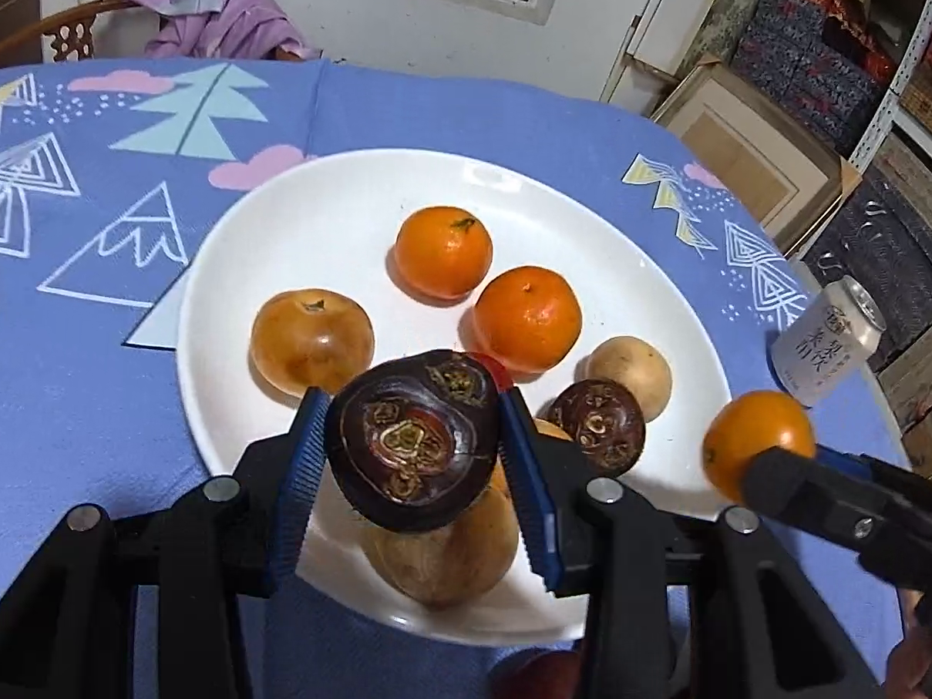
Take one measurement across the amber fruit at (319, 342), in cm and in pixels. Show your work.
True span ~ 4.4 cm
Edge pixels: (250, 342), (374, 342)
Span in pixels = 374 - 250 = 124 px
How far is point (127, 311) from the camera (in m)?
0.187
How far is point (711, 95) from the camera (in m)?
1.131
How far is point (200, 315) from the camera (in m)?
0.160
